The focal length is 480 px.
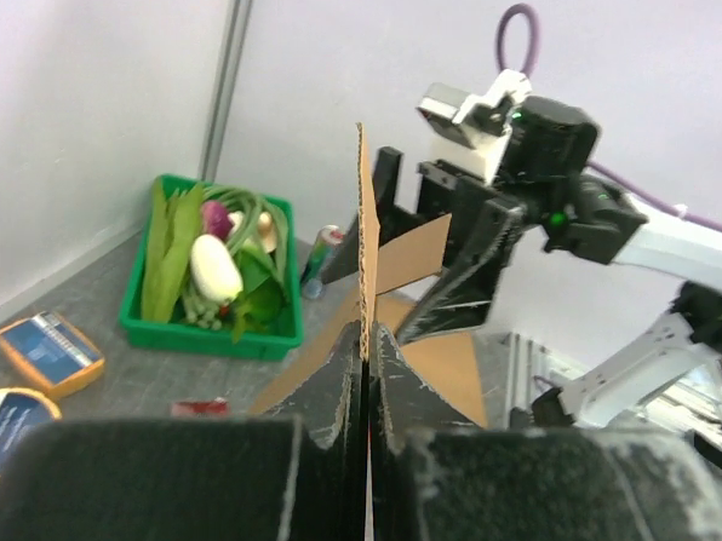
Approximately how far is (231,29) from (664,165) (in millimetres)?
763

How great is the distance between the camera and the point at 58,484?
3.1cm

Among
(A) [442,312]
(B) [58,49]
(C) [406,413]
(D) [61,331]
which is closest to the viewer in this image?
(C) [406,413]

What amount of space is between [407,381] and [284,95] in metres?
0.873

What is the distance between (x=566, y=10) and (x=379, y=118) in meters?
0.334

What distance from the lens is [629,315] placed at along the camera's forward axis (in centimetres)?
90.7

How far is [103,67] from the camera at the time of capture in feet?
2.013

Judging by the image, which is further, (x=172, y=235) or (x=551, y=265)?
(x=551, y=265)

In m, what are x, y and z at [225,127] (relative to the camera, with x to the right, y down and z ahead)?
(-0.269, -0.285, 0.948)

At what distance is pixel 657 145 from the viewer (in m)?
0.742

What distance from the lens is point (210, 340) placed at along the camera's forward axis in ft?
2.156

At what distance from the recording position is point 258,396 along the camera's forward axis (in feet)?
2.195

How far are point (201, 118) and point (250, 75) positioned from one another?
0.402ft

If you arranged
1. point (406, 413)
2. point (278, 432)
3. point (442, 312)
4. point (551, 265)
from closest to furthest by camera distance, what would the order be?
point (278, 432), point (406, 413), point (442, 312), point (551, 265)

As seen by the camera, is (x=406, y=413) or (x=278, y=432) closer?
(x=278, y=432)

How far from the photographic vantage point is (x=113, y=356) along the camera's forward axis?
63.6 centimetres

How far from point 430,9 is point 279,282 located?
49.0 centimetres

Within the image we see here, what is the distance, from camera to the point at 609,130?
2.465ft

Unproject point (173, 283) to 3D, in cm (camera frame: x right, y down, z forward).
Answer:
(-26.8, 1.9, 68.6)

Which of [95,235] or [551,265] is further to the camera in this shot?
[551,265]

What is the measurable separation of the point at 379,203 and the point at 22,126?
442 mm

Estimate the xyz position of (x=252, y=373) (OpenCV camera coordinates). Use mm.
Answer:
(-158, 150, 696)

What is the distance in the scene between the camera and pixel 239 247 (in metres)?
0.780
